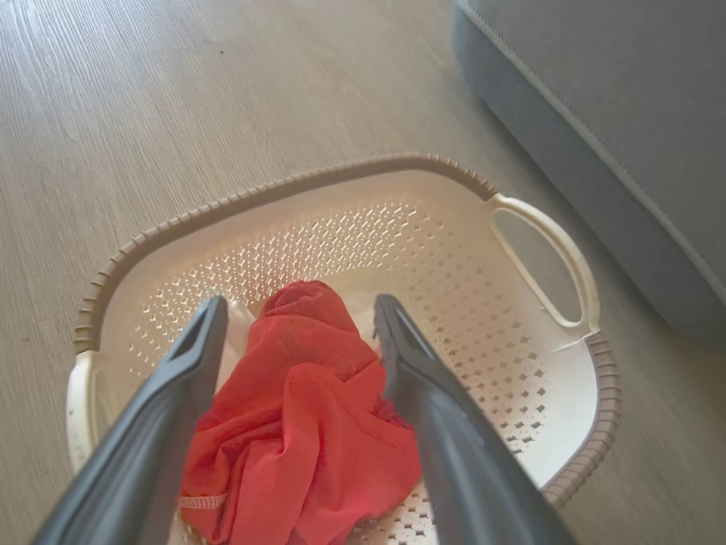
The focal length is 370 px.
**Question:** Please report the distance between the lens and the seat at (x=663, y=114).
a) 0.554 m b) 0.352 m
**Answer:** b) 0.352 m

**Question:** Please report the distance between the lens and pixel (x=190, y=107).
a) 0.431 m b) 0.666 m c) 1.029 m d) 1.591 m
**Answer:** a) 0.431 m

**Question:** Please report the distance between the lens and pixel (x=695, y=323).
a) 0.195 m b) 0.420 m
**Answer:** b) 0.420 m

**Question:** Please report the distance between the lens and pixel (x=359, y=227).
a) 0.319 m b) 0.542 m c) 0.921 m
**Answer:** a) 0.319 m

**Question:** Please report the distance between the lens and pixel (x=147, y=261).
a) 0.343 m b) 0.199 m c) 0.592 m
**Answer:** b) 0.199 m

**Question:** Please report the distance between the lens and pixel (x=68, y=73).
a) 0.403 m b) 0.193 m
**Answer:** a) 0.403 m

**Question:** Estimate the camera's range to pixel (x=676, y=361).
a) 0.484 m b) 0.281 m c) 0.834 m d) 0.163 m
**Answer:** a) 0.484 m

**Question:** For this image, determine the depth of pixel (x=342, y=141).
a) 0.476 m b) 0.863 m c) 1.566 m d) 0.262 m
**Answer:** a) 0.476 m

